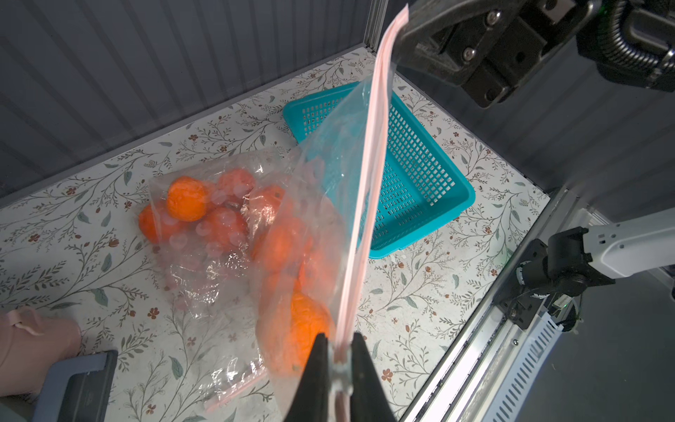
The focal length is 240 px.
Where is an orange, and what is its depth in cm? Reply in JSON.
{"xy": [188, 192], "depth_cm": 35.8}
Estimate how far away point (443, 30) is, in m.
0.15
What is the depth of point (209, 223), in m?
0.40
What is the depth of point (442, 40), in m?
0.15
